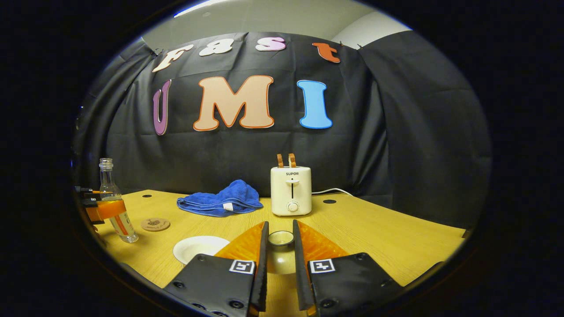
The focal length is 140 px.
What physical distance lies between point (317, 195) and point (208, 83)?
887 mm

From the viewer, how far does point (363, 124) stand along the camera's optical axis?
0.698 metres

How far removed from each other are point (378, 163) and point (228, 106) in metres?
0.876

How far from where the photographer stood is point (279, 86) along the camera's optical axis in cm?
63.8

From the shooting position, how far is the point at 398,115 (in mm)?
582

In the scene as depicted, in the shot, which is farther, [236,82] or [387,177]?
[387,177]

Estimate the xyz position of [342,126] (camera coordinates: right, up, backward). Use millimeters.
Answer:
(321, 217, -691)

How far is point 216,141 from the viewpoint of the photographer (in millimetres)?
602

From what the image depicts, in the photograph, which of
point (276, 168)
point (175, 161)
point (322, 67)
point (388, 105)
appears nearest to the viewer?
point (276, 168)

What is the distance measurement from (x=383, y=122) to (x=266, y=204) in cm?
85.0

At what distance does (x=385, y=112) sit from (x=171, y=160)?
1262mm

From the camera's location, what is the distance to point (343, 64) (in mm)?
712

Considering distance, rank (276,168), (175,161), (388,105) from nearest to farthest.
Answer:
(276,168), (175,161), (388,105)

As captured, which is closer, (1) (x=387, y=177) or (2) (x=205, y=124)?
(2) (x=205, y=124)

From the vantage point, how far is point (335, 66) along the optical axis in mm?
707

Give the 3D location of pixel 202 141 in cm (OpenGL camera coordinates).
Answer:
(-38.0, 10.6, -58.6)

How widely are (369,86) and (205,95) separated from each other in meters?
0.991

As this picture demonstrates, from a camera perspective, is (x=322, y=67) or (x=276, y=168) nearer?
(x=276, y=168)

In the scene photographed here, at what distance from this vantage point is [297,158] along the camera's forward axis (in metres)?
0.682

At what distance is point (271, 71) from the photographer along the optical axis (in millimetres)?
624

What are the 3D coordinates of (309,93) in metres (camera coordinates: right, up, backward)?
(0.143, 0.412, -0.670)

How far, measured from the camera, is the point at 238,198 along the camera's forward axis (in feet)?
1.631

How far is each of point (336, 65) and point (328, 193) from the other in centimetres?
95.8
